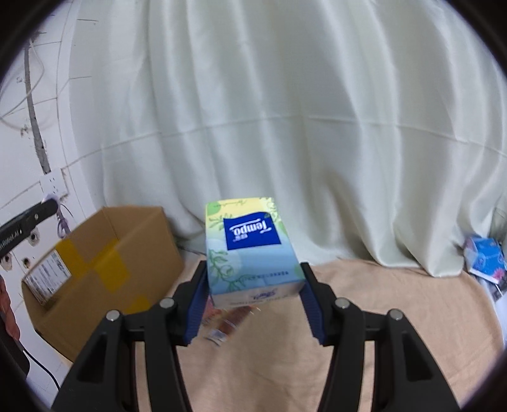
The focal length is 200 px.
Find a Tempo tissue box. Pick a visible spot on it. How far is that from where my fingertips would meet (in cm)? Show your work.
Where the fingertips would meet: at (254, 270), depth ≈ 12.9 cm
Tempo tissue box: at (254, 266), depth ≈ 10.2 cm
Ahead = object depth - fingertip depth = 10.2 - 12.9 = -2.7 cm
Right of the fingertips ≈ -0.1 cm
Down from the fingertips ≈ -1.0 cm
Total distance = √(ahead² + right² + down²) = √((-2.7)² + (-0.1)² + (-1.0)²) = 2.9 cm
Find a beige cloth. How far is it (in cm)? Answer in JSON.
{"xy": [272, 366], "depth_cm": 21.0}
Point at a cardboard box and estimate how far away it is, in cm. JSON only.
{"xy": [122, 259], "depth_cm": 24.7}
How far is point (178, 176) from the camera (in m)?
0.347
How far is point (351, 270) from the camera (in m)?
0.342
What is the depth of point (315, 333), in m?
0.070
